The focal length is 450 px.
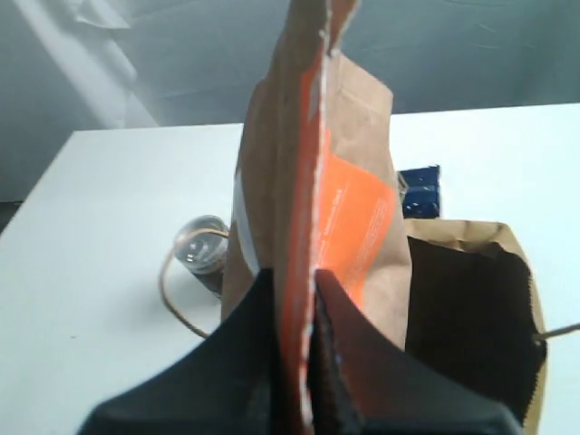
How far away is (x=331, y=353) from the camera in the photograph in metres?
0.078

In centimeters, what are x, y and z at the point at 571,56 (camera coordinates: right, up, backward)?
(60.8, 30.7, -97.0)

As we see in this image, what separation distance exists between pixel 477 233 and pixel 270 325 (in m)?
0.300

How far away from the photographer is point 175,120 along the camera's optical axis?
54.32 inches

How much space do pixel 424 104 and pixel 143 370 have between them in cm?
94.0

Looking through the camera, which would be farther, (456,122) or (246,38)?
(246,38)

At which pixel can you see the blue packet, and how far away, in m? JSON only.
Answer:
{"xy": [418, 189], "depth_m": 0.667}

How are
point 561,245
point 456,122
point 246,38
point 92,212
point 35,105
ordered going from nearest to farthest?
1. point 561,245
2. point 456,122
3. point 92,212
4. point 246,38
5. point 35,105

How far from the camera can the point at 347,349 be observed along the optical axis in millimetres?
76

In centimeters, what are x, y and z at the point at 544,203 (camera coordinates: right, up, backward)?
(34.5, -0.6, -61.0)

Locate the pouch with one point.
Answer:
(335, 137)

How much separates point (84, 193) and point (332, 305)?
94.0 centimetres

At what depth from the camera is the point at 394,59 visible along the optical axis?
108.3 cm

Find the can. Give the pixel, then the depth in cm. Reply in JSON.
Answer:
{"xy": [205, 250], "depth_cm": 57.2}

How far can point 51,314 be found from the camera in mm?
753

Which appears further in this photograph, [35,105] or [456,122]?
[35,105]

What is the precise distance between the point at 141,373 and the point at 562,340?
1.756 ft

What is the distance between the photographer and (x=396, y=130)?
0.777 m

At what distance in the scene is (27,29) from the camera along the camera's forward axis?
1006 millimetres

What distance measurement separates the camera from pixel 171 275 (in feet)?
2.364
